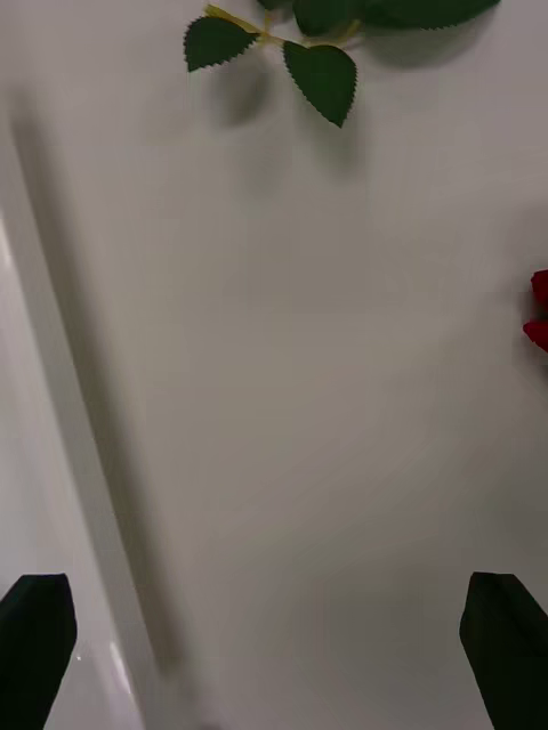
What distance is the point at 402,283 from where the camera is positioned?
0.218m

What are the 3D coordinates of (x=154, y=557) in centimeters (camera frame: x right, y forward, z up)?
(-5.8, 22.2, -9.6)

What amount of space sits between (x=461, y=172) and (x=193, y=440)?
0.607ft

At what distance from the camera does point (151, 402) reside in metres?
0.219

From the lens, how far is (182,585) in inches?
8.77

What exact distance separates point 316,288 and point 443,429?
0.094 meters

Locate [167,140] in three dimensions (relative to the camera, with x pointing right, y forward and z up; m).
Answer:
(-0.050, 0.215, 0.109)

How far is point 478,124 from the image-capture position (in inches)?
8.48

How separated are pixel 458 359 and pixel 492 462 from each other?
54mm

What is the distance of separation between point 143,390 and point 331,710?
18.9 cm

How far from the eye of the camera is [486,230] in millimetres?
217

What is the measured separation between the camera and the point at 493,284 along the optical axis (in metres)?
0.218

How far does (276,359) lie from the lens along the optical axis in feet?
0.718

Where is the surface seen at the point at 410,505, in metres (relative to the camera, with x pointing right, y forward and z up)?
(0.069, 0.222, -0.070)

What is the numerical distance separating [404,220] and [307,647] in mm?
218

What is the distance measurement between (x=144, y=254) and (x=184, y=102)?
7.6cm

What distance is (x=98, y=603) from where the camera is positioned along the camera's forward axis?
0.609ft

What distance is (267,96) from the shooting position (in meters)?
0.214
